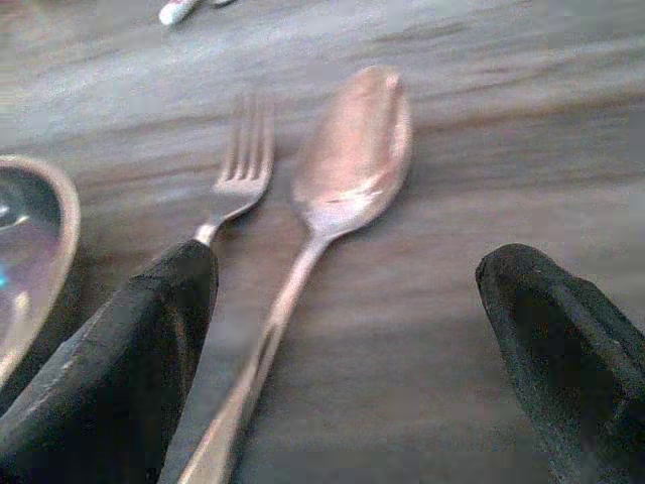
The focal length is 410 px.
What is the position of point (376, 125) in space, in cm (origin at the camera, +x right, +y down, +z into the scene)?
(2.0, -3.8, 13.9)

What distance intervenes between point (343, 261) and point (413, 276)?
22 millimetres

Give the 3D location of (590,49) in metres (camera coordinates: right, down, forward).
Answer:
(0.108, -0.074, 0.159)

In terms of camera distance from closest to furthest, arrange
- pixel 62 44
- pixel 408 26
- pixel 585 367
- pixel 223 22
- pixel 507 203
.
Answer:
pixel 585 367 → pixel 507 203 → pixel 408 26 → pixel 223 22 → pixel 62 44

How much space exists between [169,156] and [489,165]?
12.9 cm

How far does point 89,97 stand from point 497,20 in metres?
0.217

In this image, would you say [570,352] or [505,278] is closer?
[570,352]

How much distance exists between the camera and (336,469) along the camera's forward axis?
0.307 feet

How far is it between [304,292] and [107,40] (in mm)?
246

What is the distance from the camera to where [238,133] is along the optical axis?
6.90 inches

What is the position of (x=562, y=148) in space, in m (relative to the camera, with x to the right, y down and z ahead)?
(0.082, -0.029, 0.134)

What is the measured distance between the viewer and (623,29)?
162 mm

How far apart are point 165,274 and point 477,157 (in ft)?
0.361

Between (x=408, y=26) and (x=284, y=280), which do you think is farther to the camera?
(x=408, y=26)

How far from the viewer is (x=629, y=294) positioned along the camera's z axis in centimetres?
10.1

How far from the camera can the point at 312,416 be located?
0.101 m

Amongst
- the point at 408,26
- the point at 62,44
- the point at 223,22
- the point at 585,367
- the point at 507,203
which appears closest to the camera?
the point at 585,367

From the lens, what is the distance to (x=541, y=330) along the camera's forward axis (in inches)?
2.93

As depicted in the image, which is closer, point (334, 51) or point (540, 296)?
point (540, 296)

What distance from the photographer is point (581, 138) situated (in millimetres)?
134

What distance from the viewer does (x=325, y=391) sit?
10.4cm

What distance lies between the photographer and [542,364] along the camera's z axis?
0.244 feet

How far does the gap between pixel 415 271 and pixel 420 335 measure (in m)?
0.020
